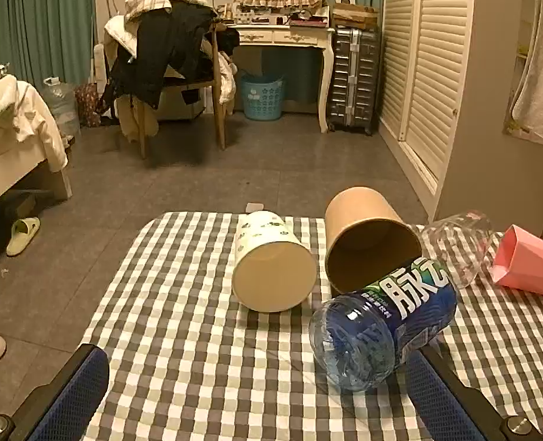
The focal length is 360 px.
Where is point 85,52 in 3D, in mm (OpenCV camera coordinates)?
(-1622, -1523, 2661)

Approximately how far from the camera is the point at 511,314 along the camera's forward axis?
0.312 m

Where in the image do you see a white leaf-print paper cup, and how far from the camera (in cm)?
(270, 264), 29.1 cm

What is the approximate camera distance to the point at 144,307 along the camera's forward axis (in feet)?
0.995

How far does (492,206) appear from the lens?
1324 millimetres

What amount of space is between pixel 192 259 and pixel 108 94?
5.800 ft

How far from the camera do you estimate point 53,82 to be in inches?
86.54

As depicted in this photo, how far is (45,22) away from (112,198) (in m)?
2.409

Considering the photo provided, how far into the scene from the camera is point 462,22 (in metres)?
1.133

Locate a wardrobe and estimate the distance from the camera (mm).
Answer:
(435, 37), 1456 mm

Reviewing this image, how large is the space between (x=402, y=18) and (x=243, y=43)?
101.1cm

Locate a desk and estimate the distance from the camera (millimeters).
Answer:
(287, 37), 2080 millimeters

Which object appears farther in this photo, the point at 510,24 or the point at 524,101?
the point at 524,101

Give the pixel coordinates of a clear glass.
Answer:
(461,243)

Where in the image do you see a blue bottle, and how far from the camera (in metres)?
(382,328), 0.219 metres

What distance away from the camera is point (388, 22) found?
84.99 inches

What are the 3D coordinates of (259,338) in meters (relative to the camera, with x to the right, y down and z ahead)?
(-0.010, 0.096, 0.286)

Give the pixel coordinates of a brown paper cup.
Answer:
[367, 234]

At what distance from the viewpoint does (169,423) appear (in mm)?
213

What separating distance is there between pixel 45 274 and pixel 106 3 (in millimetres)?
2476

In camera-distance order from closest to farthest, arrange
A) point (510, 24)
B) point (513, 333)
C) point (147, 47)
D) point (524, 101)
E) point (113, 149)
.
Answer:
point (513, 333)
point (510, 24)
point (524, 101)
point (147, 47)
point (113, 149)

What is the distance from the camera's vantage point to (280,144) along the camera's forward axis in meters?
2.153

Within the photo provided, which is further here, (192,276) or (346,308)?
(192,276)
